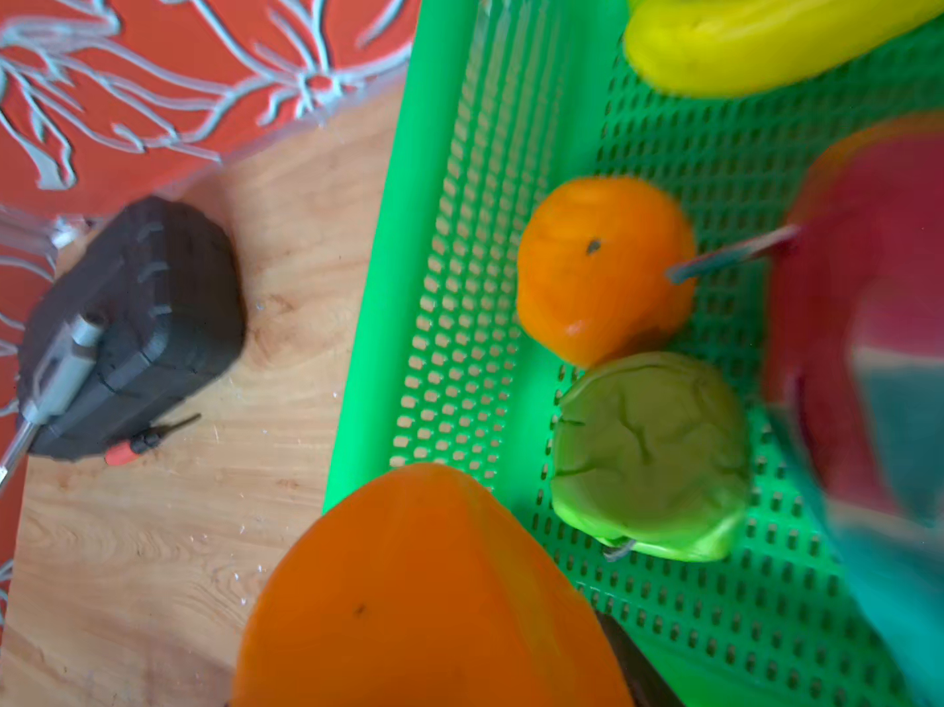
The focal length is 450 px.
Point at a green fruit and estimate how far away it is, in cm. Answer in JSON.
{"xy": [651, 448], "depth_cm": 13.9}
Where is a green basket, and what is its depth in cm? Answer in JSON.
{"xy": [528, 108], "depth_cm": 21.1}
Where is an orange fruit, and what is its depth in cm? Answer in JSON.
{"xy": [608, 233], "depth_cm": 16.8}
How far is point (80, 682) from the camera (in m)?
0.422
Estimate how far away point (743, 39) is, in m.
0.172
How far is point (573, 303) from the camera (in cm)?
17.0
